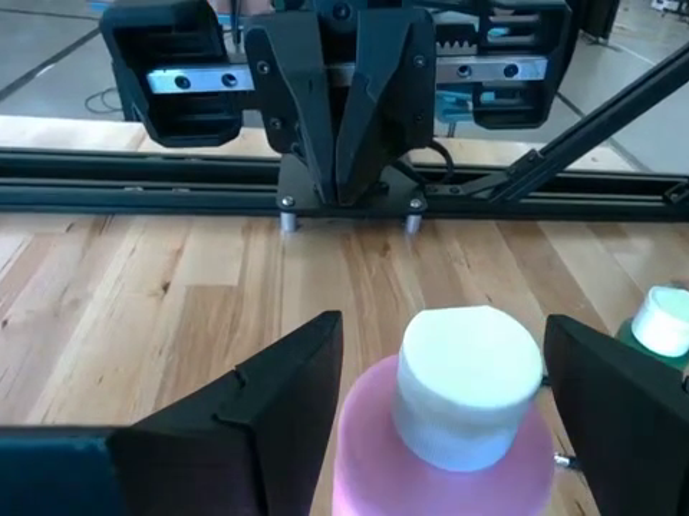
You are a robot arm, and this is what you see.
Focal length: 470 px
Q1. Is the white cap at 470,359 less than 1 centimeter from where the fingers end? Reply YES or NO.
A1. NO

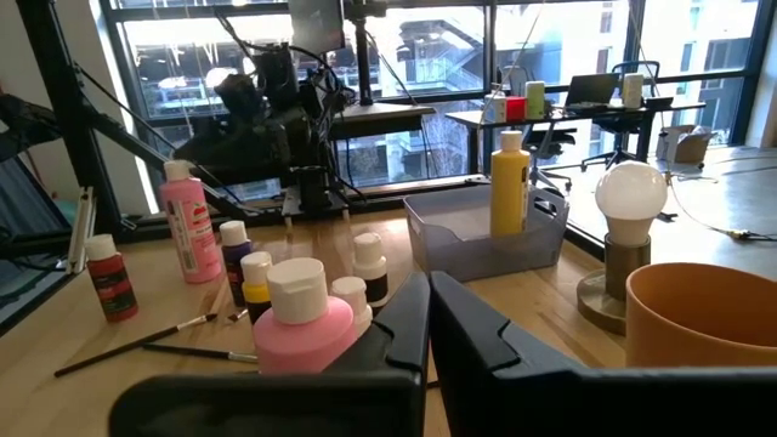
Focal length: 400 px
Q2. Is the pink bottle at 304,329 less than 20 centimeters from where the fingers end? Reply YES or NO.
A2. YES

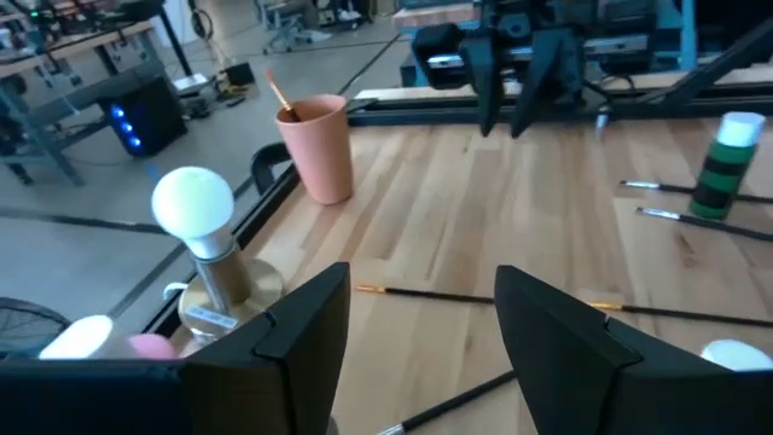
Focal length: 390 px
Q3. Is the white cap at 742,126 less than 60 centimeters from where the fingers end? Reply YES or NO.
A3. YES

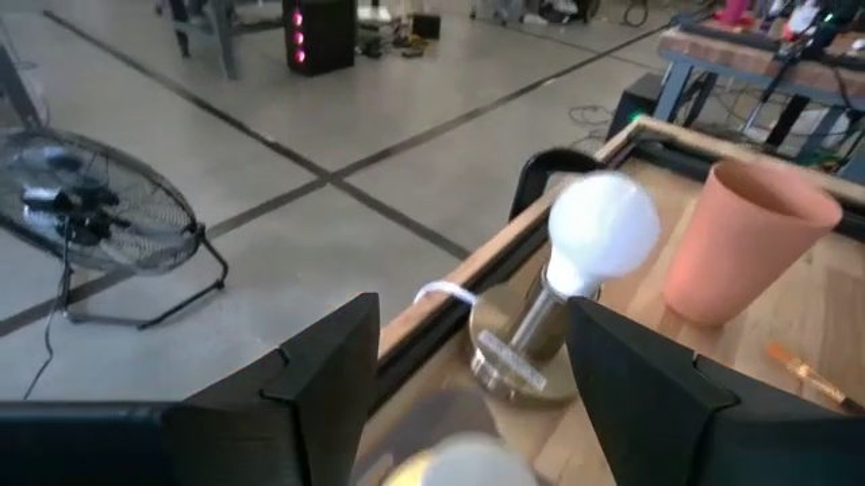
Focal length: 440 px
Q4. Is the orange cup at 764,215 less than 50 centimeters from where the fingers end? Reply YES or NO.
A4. YES

